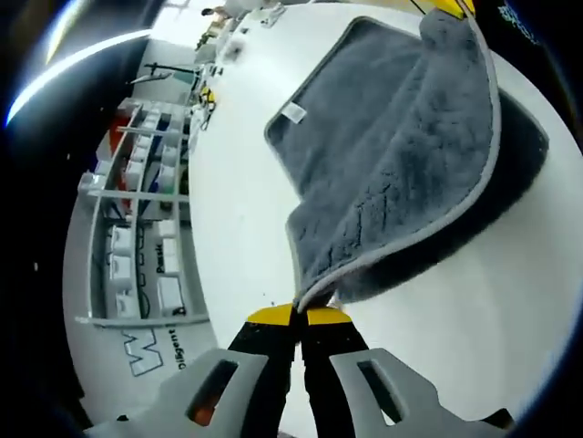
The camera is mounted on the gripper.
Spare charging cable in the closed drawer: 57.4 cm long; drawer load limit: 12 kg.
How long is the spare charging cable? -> 57.4 cm
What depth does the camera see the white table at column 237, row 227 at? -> 51.4 cm
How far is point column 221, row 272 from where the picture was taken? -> 60.7 cm
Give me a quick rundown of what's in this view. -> Wide fisheye view of a gripper holding the edge of a grey cloth over a white table. The cloth is partly lifted and folded over, with a small white tag visible on it. Shelves holding white bins are off to the left.
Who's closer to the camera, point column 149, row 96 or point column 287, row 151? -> Point column 287, row 151
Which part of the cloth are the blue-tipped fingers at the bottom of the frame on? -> Its near corner, but the tips are yellow.
